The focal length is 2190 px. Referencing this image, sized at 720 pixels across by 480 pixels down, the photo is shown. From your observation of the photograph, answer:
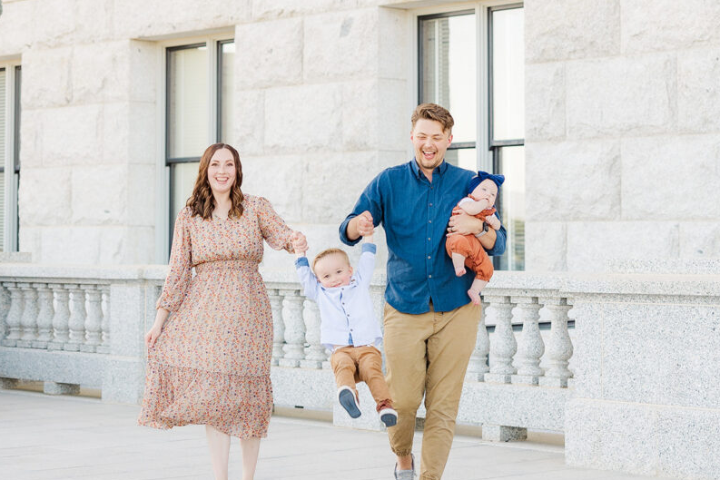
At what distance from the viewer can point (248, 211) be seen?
37.0 ft

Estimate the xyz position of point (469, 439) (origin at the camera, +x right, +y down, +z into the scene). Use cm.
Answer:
(79, 144, 1579)

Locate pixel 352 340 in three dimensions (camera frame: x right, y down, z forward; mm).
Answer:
(-36, 499, 10828)

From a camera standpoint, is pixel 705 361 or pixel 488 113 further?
pixel 488 113

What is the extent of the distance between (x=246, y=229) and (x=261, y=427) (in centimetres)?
101

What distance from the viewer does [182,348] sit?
11.0 meters

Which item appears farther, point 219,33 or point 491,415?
point 219,33

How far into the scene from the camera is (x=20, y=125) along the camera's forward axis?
2669cm

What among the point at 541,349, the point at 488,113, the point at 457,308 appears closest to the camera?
the point at 457,308

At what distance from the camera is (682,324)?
12.8 meters

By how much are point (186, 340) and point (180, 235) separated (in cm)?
56

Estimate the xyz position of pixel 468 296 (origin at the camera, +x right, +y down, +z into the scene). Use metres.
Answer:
(0.54, 0.28, 10.91)

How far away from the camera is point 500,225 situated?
35.6 ft

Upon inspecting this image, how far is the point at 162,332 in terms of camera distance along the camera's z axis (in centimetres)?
1115

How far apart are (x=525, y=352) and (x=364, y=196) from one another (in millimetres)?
4485

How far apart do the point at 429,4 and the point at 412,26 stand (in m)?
0.54

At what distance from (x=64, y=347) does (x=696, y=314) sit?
9155 mm

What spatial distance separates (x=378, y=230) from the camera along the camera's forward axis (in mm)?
21016

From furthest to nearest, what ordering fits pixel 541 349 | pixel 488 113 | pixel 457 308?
pixel 488 113
pixel 541 349
pixel 457 308

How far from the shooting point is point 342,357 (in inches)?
426

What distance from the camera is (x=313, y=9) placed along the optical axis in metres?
21.7

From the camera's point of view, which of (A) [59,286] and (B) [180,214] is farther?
(A) [59,286]

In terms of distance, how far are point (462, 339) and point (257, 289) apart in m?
1.11
